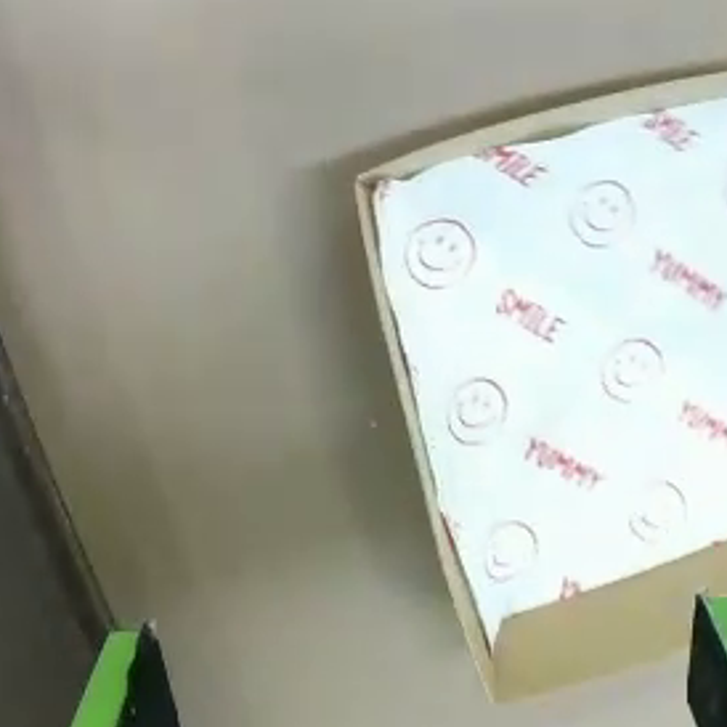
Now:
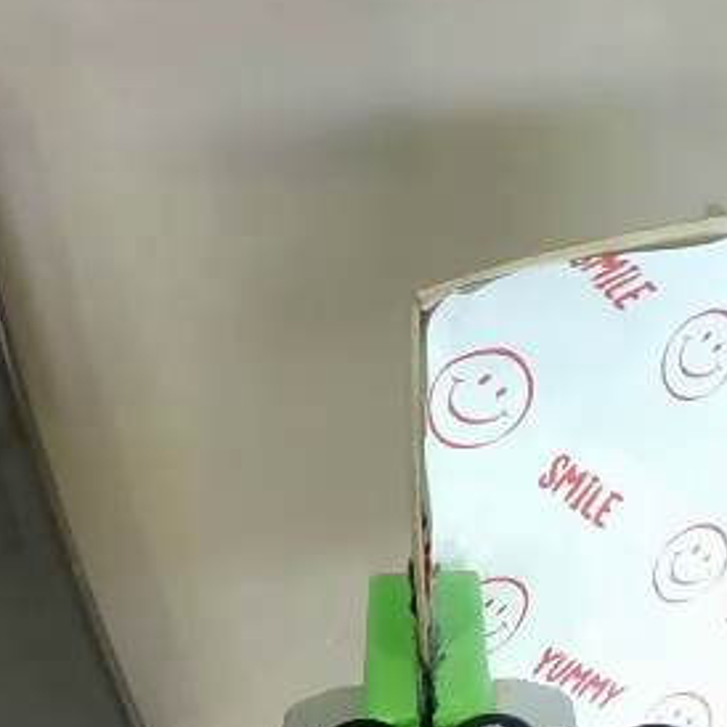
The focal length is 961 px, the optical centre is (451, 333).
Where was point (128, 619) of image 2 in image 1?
[67, 417]
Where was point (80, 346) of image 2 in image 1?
out of view
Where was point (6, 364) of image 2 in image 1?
out of view
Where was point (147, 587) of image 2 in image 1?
[93, 359]
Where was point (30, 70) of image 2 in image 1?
out of view
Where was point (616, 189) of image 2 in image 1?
out of view
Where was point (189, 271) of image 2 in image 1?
out of view
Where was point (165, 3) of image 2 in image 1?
out of view
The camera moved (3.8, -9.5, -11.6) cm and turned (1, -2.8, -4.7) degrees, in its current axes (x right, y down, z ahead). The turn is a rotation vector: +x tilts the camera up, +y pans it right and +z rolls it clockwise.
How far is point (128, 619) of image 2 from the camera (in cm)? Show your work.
In image 1: (67, 417)
Lens distortion: too large to triangulate
Estimated depth ≈ 35.6 cm
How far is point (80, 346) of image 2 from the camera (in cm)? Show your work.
In image 1: out of view, so can't triangulate
Estimated depth ≈ 32.9 cm
